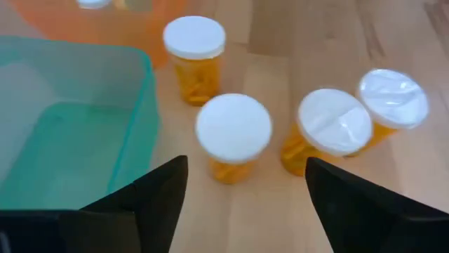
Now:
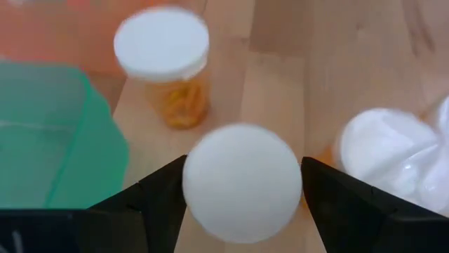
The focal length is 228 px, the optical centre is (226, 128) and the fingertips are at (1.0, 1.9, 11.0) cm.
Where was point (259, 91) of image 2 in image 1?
[255, 81]
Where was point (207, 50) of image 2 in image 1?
[224, 42]
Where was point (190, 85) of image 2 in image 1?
[212, 64]
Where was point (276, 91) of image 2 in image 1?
[268, 81]
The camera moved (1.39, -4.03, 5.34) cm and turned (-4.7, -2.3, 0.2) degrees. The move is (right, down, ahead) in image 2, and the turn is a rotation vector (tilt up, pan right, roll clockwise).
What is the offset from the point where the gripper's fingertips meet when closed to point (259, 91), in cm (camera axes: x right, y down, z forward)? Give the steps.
Same point in image 1: (255, 81)
Lens distortion: small
With the camera's turn undone = (255, 81) rotated by (4.7, 2.3, -0.2) degrees = (265, 61)
Shift in y = 61 - 91 = -30 px
Pixels from centre = 61 - 128 = -67 px
Depth = (focal length * move down - pixels from centre * move ahead) / shift = (228 * (-4.03) - (-67) * 5.34) / (-30) = (-918.84 - (-357.78)) / (-30) = -561.06 / (-30) = 18.7 cm
Right of the camera = (x - centre x) * depth / focal length = (259 - 226) * 18.7 / 228 = 2.7 cm
Down from the camera = (y - centre y) * depth / focal length = (91 - 128) * 18.7 / 228 = -3.0 cm
Offset = (right, down, depth) - fingertips = (2.7, -3.0, 18.7) - (1.0, 1.9, 11.0) = (1.7, -4.9, 7.7) cm
Between the fingers? no
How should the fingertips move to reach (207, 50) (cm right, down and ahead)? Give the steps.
Same point in image 1: (224, 42)
Lens distortion: small
With the camera's turn undone = (224, 42) rotated by (4.7, 2.3, -0.2) degrees = (233, 20)
Shift in y = 20 - 50 = -30 px
Pixels from centre = 20 - 128 = -108 px
Depth = (focal length * move down - pixels from centre * move ahead) / shift = (228 * (-4.03) - (-108) * 5.34) / (-30) = (-918.84 - (-576.72)) / (-30) = -342.12 / (-30) = 11.4 cm
Right of the camera = (x - centre x) * depth / focal length = (207 - 226) * 11.4 / 228 = -0.9 cm
Down from the camera = (y - centre y) * depth / focal length = (50 - 128) * 11.4 / 228 = -3.9 cm
Offset = (right, down, depth) - fingertips = (-0.9, -3.9, 11.4) - (1.0, 1.9, 11.0) = (-1.9, -5.8, 0.4) cm
Between the fingers? no
